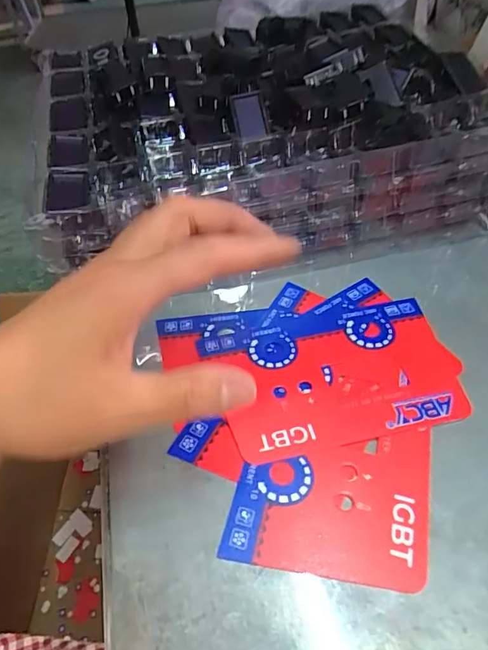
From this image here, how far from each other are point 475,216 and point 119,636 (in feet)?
1.111

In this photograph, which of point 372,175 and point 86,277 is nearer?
point 86,277

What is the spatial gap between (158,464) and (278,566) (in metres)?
0.074

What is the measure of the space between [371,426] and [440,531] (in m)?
0.055

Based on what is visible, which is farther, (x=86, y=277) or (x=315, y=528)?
(x=315, y=528)

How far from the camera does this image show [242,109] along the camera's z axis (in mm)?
351

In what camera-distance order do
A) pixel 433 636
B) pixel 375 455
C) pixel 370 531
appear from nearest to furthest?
pixel 433 636 < pixel 370 531 < pixel 375 455

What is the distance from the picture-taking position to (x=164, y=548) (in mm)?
224

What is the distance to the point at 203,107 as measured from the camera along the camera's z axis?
0.356 m

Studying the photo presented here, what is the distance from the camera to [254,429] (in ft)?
0.848

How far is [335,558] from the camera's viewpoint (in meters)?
0.221

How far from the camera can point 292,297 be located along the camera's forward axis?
0.325 m

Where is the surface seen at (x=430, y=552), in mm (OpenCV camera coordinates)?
(80, 99, 222)

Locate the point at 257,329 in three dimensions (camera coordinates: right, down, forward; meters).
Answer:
(0.008, 0.002, 0.306)

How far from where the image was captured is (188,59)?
43.0cm

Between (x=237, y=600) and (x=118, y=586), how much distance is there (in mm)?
52

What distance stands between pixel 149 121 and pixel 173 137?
0.023m

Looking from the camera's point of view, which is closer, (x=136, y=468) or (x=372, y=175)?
(x=136, y=468)

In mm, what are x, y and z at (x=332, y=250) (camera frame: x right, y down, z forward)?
(62, -53, 343)

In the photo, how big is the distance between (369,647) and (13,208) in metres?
2.022

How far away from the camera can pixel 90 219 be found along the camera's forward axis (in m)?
0.284

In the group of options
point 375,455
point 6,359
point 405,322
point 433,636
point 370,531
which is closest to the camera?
point 6,359

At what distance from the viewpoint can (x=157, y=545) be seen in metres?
0.225
